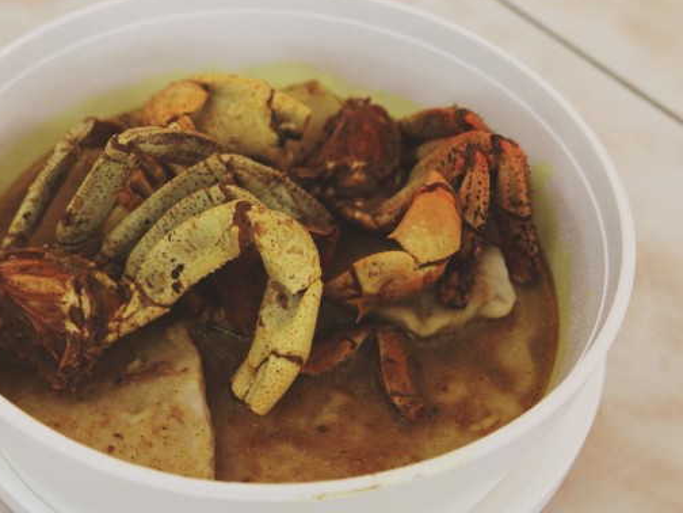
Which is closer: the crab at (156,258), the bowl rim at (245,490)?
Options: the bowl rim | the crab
the bowl rim
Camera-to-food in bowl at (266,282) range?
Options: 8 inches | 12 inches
12 inches
